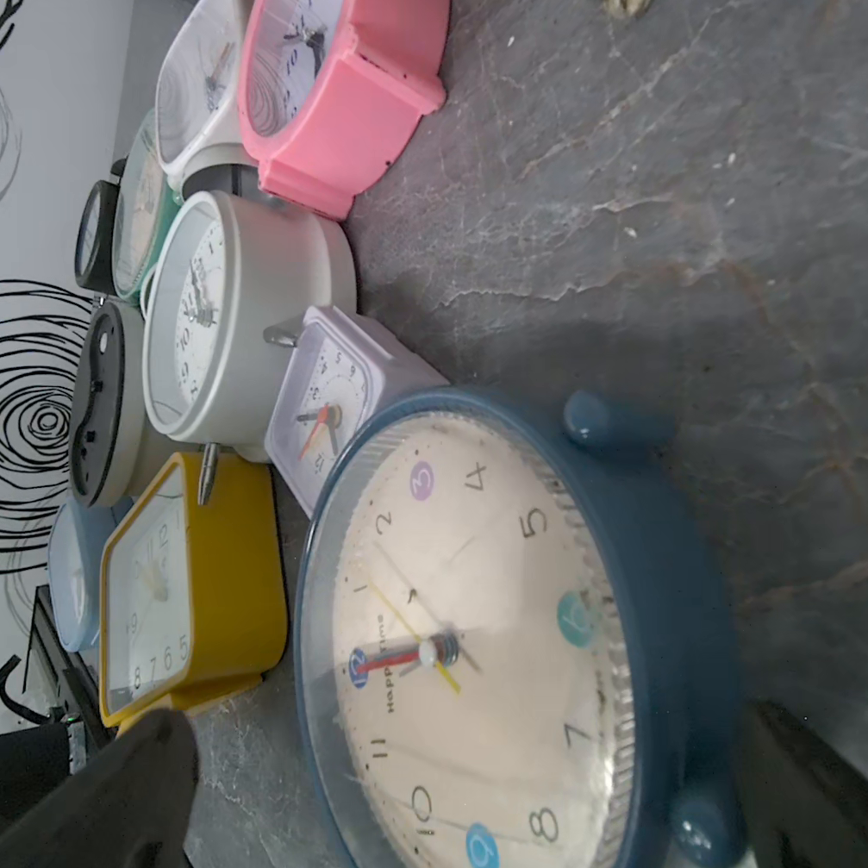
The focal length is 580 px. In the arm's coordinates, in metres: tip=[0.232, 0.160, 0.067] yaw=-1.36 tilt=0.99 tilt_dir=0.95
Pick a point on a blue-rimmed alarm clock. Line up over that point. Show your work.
Blue-rimmed alarm clock: at (494, 660)
Going straight down, the gripper lands at: (577, 699)
Error right in the picture ≈ -0.024 m
Error up in the picture ≈ 0.003 m
Picture right, in the arm's axes = (cos(yaw), sin(yaw)) = (cos(-1.36), sin(-1.36)) = (0.209, -0.978)
Picture up, in the arm's axes = (-sin(yaw), cos(yaw)) = (0.978, 0.209)
Move = error right × picture right + error up × picture up = -0.024 × (0.209, -0.978) + 0.003 × (0.978, 0.209) = (-0.002, 0.024) m
Target = tip + move = (0.232, 0.160) + (-0.002, 0.024) = (0.230, 0.184) m
Distance to move = √((-0.002)² + 0.024²) = 0.024 m
Lined up before moving (within 0.02 m)? 0.024 ≥ 0.02, so no
